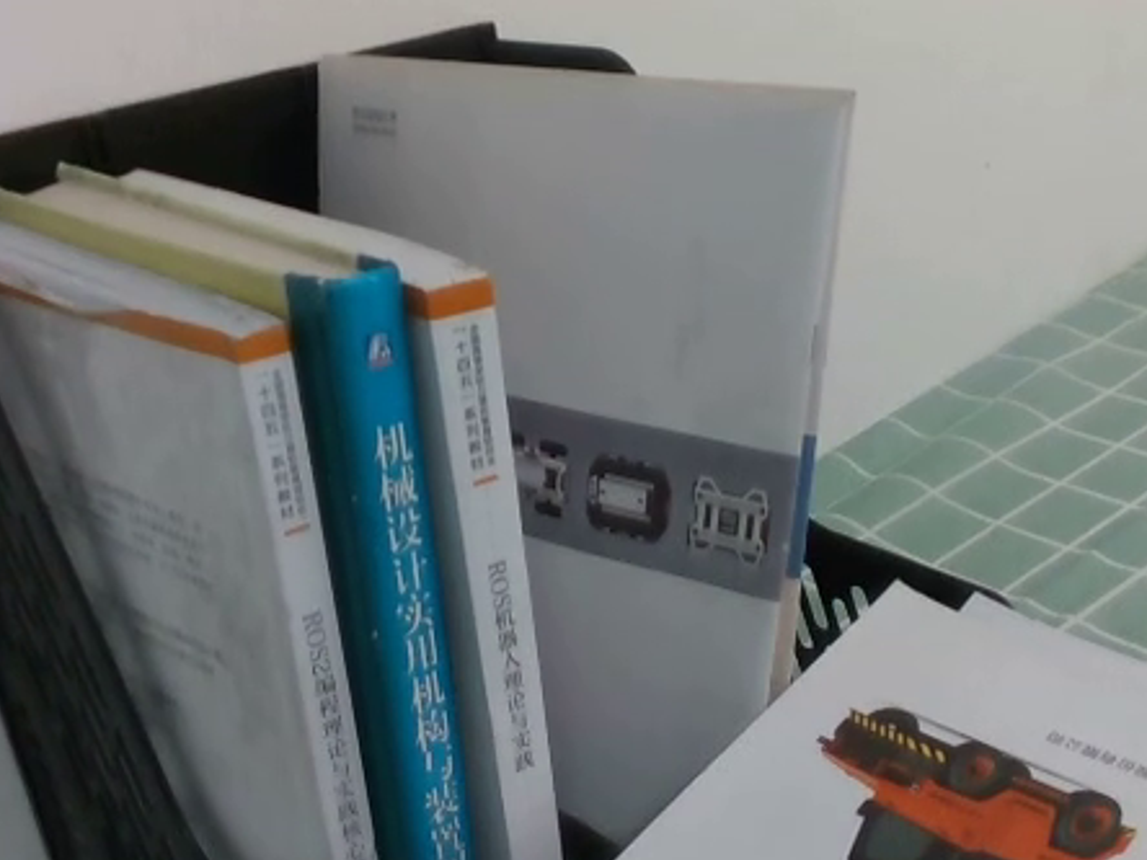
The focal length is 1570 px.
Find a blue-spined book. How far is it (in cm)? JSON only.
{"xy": [347, 318], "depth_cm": 34.9}
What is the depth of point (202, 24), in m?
0.54
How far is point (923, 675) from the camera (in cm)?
47.6
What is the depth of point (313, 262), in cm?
37.3
